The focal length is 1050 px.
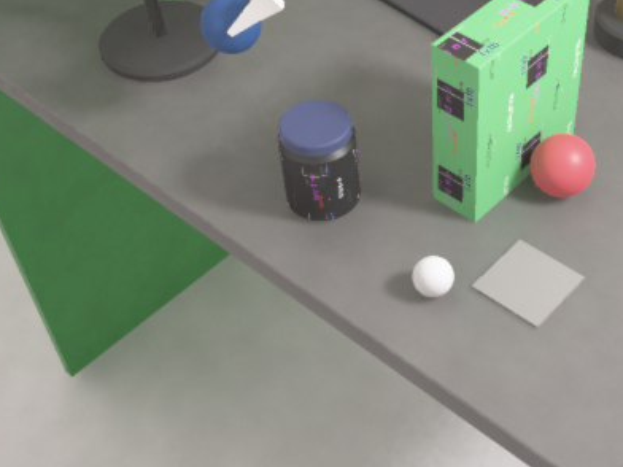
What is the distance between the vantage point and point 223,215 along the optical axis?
43.92 inches

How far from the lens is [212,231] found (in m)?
1.115

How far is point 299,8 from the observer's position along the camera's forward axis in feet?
4.443

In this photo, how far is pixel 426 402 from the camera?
1868 mm

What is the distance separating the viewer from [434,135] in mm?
1036

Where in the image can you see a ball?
(433, 277)

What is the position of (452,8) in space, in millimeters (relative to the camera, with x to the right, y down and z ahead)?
(177, -283, 1307)

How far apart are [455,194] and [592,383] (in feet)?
0.815

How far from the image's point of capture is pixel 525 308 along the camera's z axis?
0.987 meters

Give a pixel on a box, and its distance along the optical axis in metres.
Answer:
[506, 88], 0.979 metres

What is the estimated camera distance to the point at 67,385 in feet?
6.479

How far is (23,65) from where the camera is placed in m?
1.320

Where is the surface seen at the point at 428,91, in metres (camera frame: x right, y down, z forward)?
(0.137, -0.167, 1.222)
